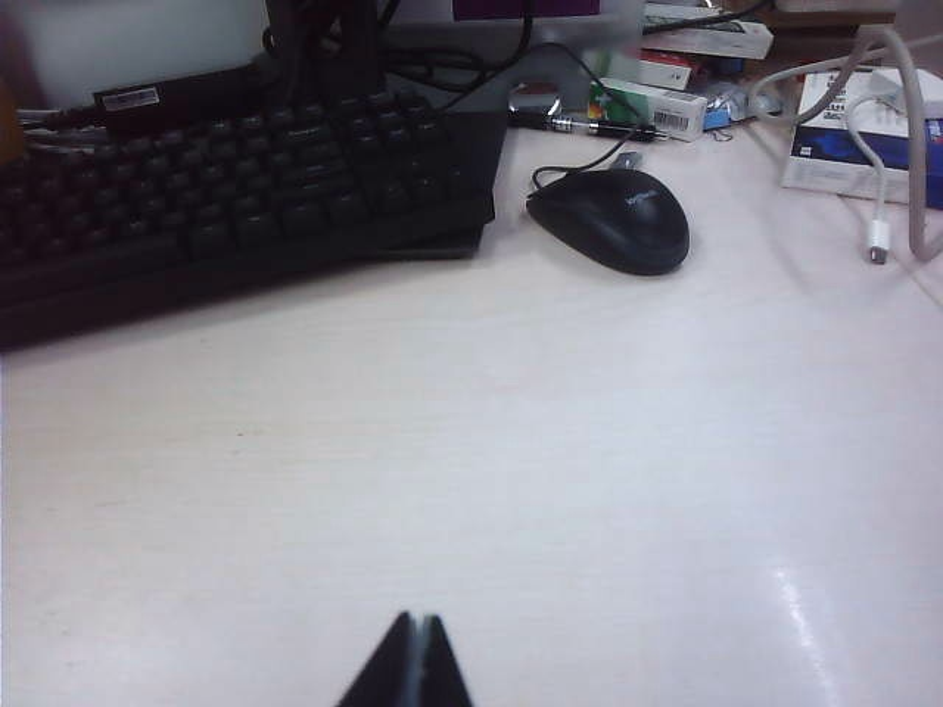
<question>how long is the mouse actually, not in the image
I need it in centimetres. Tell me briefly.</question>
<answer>Roughly 8.8 cm.</answer>
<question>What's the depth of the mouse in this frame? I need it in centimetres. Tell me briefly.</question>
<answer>About 36.1 cm.</answer>
